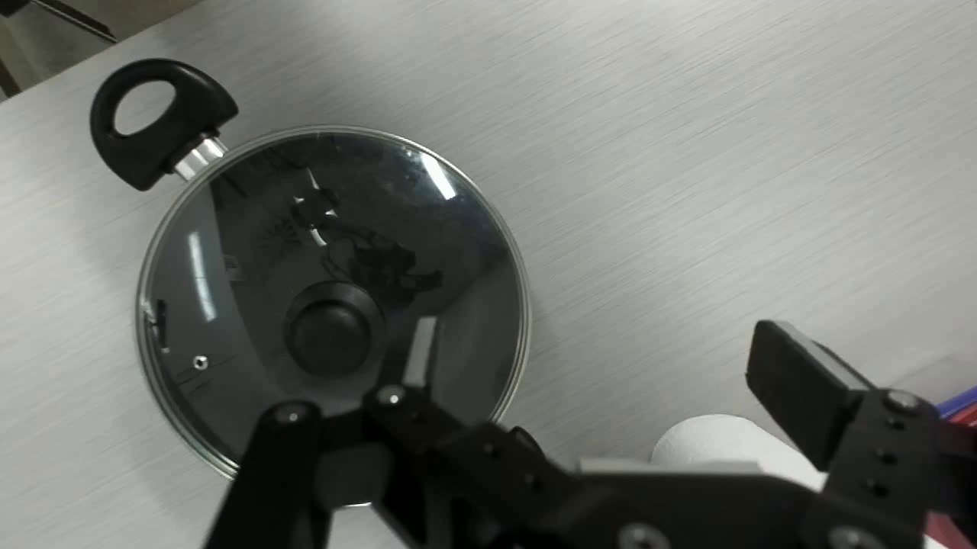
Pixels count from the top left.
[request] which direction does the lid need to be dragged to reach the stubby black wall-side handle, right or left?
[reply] left
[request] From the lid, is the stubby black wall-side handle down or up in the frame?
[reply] up
